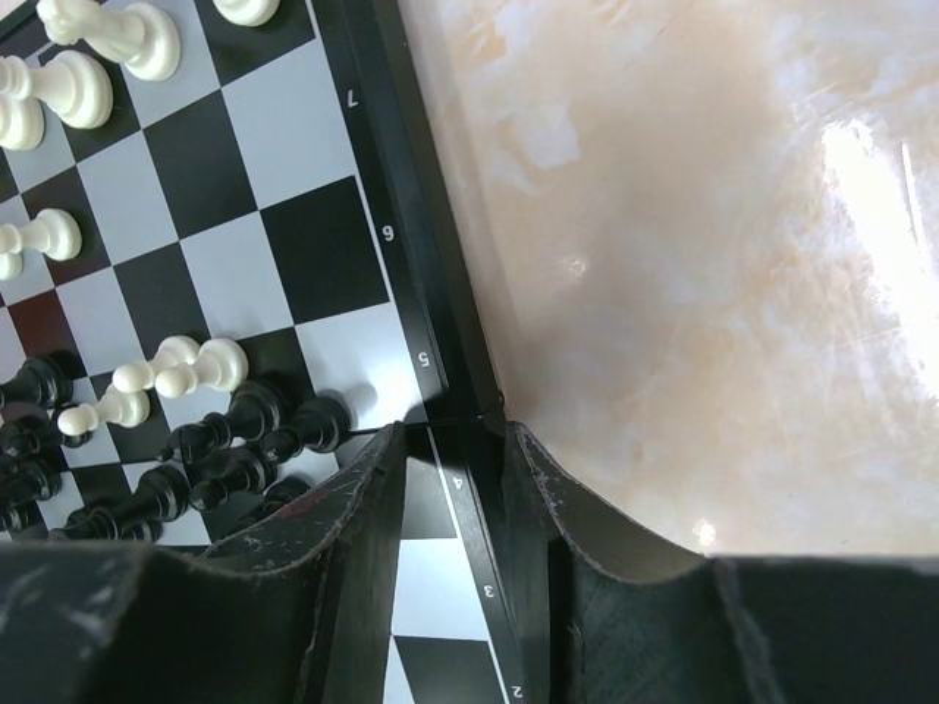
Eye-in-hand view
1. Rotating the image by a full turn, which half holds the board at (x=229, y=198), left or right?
left
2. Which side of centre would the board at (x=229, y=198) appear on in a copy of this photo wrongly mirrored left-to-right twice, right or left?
left
